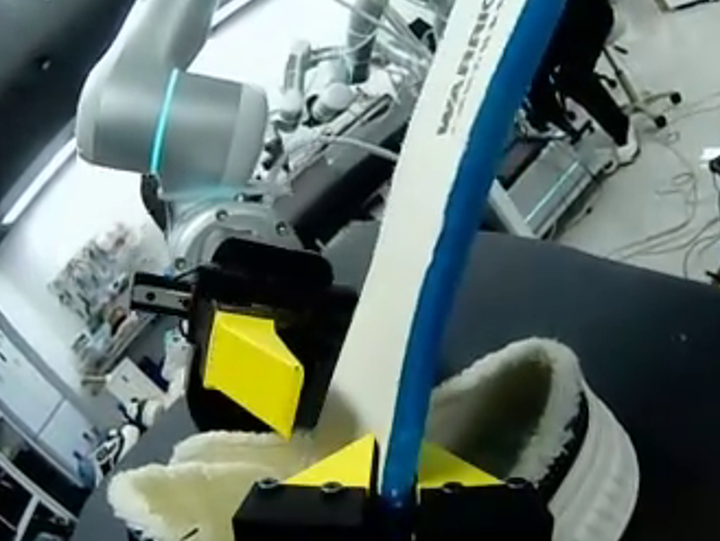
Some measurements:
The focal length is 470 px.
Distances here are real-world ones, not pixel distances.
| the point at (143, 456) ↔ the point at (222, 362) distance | 55.4 cm |
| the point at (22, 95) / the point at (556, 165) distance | 472.2 cm |
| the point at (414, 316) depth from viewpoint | 9.1 cm |
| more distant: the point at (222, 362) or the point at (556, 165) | the point at (556, 165) |
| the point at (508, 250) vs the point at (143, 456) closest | the point at (508, 250) |
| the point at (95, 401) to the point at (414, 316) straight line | 446.4 cm |
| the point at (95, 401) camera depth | 362.7 cm |
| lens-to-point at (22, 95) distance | 346.8 cm |
